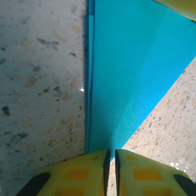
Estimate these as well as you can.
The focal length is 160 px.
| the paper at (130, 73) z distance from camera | 8 cm |
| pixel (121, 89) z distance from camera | 8 cm |
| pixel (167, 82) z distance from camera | 10 cm |
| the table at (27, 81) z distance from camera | 5 cm |
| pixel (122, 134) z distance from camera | 9 cm |
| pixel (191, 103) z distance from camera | 13 cm |
